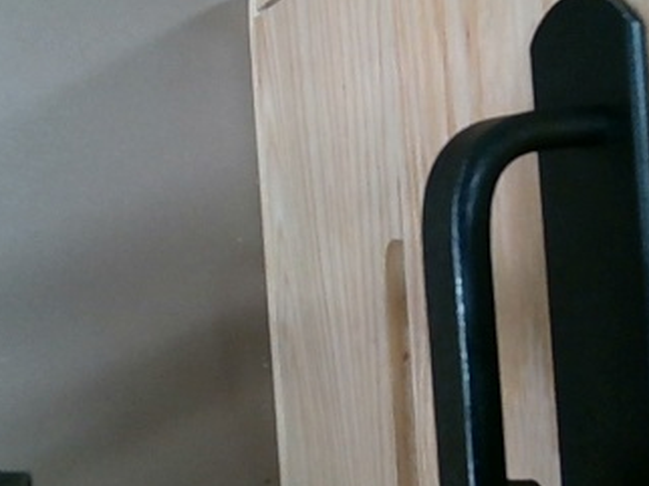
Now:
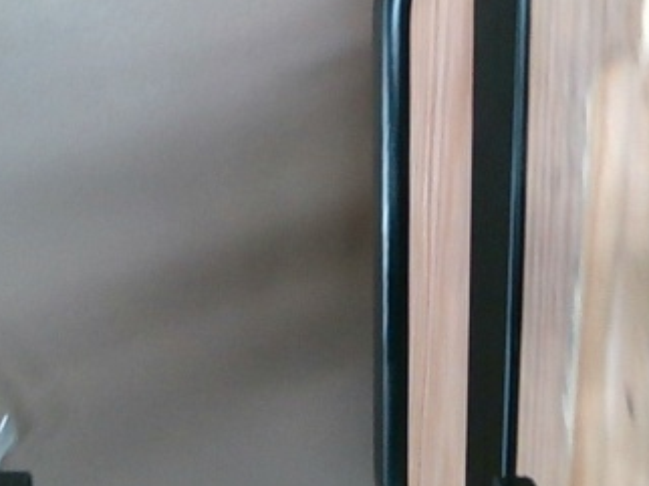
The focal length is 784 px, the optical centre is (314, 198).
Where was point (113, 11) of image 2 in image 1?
out of view
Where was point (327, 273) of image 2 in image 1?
out of view
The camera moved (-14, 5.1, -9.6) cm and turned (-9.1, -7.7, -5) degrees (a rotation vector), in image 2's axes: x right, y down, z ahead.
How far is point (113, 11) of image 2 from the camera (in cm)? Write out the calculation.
Same point in image 1: out of view, so can't triangulate
Depth ≈ 41.9 cm
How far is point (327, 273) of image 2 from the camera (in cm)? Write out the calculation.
Same point in image 1: out of view, so can't triangulate
Depth ≈ 47.1 cm
